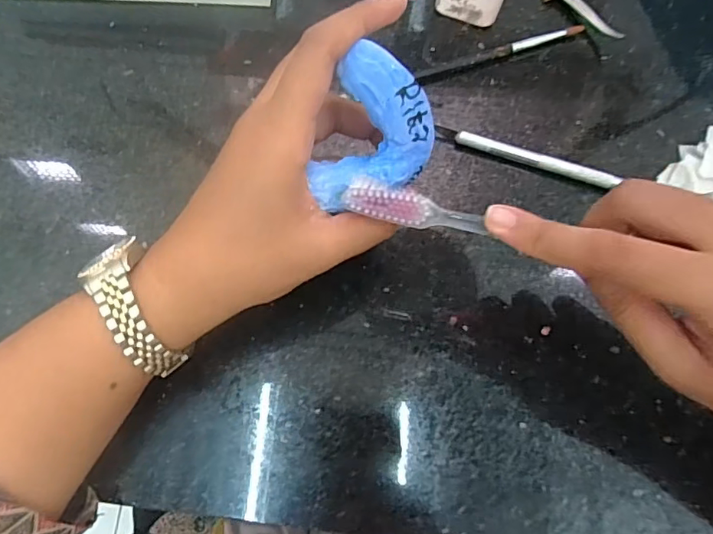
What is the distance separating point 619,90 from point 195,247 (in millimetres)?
289

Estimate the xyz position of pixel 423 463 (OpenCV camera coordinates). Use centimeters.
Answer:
(3.1, 9.5, 26.7)

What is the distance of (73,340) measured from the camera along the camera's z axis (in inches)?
7.77

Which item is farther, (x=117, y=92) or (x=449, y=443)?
(x=117, y=92)

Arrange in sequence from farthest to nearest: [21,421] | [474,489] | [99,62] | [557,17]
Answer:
[557,17]
[99,62]
[474,489]
[21,421]

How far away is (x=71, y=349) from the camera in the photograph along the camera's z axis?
196 millimetres

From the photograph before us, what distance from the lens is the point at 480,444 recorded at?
271 millimetres

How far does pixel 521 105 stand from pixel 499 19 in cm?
6.9

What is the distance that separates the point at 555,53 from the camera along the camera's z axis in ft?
1.147

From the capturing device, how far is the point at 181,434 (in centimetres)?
26.2

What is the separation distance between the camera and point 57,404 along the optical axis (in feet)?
0.639

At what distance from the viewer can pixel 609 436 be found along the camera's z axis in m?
0.278

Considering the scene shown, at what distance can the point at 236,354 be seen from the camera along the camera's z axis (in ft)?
0.903

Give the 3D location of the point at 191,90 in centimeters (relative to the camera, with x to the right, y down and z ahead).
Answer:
(-10.8, -11.5, 31.9)

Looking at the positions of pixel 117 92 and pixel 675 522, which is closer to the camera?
pixel 675 522

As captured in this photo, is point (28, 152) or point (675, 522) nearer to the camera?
point (675, 522)

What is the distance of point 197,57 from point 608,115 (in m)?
0.264

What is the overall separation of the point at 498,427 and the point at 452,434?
0.075 ft

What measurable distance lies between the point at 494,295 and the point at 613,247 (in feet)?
0.372

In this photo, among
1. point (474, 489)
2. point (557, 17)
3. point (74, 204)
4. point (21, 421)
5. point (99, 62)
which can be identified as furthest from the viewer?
point (557, 17)

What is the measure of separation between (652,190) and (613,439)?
136mm

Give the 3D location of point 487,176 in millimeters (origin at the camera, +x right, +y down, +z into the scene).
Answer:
(76, -55, 318)

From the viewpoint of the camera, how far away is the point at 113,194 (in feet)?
0.970
